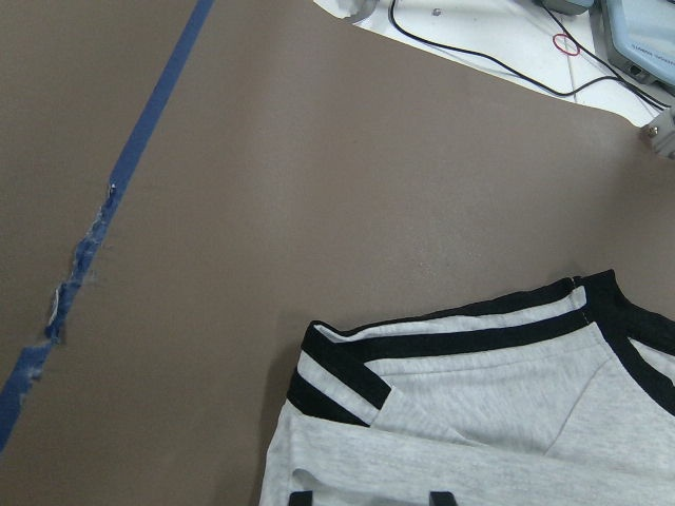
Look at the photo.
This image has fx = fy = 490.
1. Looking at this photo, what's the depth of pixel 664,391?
Approximately 29.2 cm.
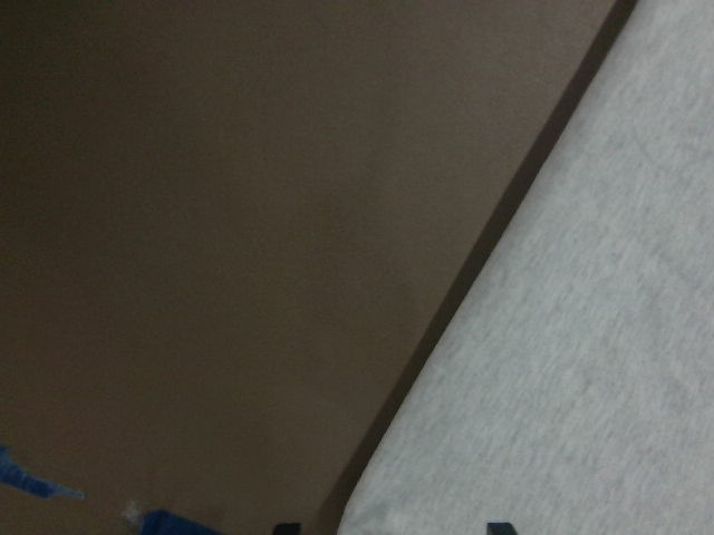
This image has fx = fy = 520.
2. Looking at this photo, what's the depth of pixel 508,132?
Approximately 17.8 cm.
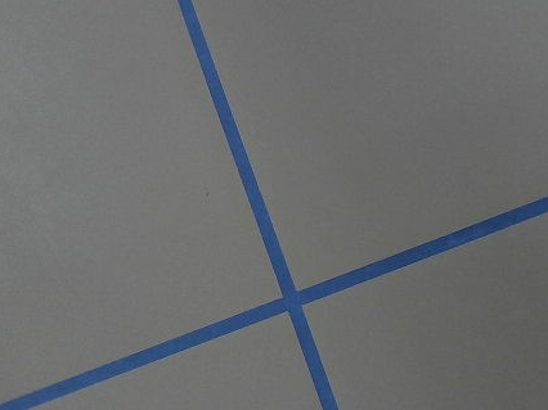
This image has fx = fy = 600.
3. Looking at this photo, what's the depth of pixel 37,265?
Approximately 45.6 cm.
